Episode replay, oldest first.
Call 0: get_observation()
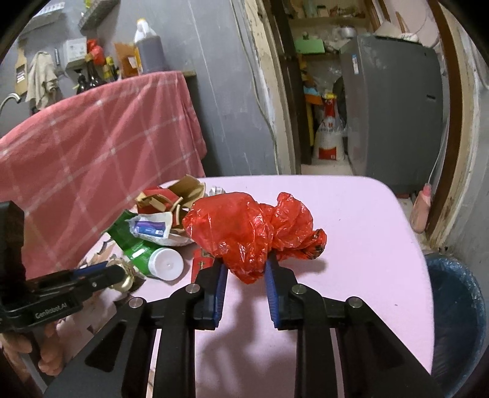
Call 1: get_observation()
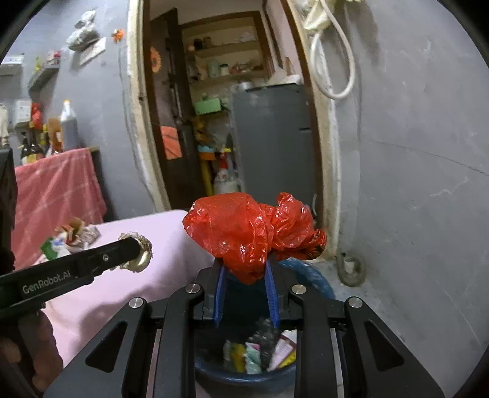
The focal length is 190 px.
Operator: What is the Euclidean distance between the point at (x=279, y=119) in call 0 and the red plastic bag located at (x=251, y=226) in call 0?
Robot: Around 48.7 centimeters.
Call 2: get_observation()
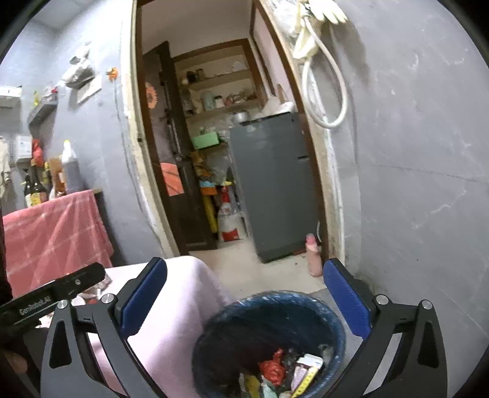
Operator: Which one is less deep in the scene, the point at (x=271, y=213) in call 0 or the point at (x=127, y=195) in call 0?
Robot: The point at (x=271, y=213) in call 0 is the nearer one.
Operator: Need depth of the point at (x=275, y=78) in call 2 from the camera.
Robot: Estimated at 134.4 centimeters.
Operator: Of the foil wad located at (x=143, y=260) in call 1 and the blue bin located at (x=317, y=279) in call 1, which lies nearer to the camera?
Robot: Looks like the foil wad.
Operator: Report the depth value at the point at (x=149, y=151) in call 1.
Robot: Close to 64.6 centimeters.
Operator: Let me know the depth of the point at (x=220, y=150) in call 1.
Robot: 178.9 centimeters, roughly.
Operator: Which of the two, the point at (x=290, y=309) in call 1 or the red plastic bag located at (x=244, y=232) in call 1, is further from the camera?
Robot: The red plastic bag located at (x=244, y=232) in call 1 is the farther one.
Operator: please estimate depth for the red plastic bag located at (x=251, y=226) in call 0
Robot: That's 11.4 centimeters.
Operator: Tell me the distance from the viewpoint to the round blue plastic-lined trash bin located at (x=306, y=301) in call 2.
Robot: 32.8 centimeters, roughly.
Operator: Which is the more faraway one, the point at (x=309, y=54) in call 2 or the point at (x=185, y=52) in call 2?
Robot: The farther one is the point at (x=185, y=52) in call 2.
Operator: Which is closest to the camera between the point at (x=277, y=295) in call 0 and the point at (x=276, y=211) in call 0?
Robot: The point at (x=277, y=295) in call 0 is closer to the camera.
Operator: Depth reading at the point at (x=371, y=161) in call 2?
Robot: Maybe 53.3 centimeters.
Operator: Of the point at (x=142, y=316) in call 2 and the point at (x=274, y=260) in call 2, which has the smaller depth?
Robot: That's the point at (x=142, y=316) in call 2.
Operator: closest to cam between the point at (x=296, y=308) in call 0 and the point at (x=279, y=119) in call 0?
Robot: The closer one is the point at (x=296, y=308) in call 0.
